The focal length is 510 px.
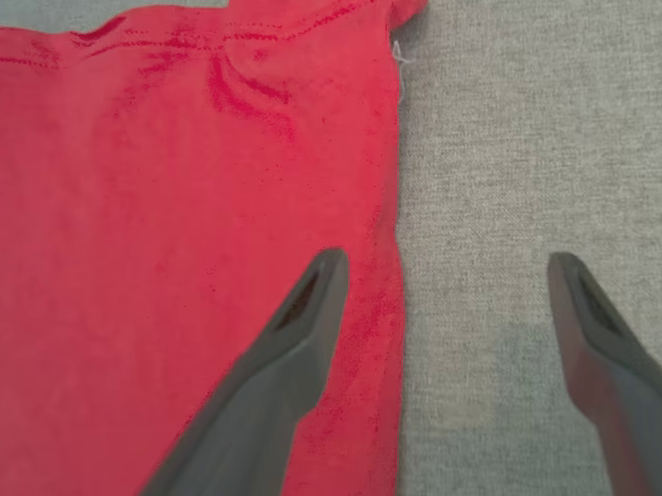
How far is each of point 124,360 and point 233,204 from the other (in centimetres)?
6.9

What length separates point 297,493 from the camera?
169mm

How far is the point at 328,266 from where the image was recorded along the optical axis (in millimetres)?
99

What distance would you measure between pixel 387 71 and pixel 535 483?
0.454 feet

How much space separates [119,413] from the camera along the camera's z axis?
19.8 centimetres

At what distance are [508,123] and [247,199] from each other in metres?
0.097

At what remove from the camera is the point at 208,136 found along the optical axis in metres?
0.201

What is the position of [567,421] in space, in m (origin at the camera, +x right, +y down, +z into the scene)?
(0.069, 0.052, 0.141)

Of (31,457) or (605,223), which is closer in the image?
(605,223)

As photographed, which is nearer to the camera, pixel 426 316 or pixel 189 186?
pixel 426 316

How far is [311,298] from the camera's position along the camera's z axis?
93 millimetres

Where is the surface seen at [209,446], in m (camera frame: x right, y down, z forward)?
(-0.015, 0.025, 0.070)

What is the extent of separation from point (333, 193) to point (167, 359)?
0.084m

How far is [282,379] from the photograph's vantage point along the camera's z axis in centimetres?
8.0

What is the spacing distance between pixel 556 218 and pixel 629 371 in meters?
0.088

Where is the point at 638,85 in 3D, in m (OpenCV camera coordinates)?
(0.101, -0.054, 0.147)

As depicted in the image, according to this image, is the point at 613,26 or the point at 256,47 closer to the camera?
the point at 613,26

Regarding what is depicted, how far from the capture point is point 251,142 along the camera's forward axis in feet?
0.633

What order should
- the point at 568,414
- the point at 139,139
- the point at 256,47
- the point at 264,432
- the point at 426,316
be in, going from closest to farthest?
the point at 264,432 → the point at 568,414 → the point at 426,316 → the point at 256,47 → the point at 139,139

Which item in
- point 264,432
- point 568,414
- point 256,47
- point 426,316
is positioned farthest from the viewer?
point 256,47

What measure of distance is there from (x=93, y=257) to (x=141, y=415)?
64 millimetres

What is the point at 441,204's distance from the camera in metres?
0.166

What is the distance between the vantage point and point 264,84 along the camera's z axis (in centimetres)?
18.8
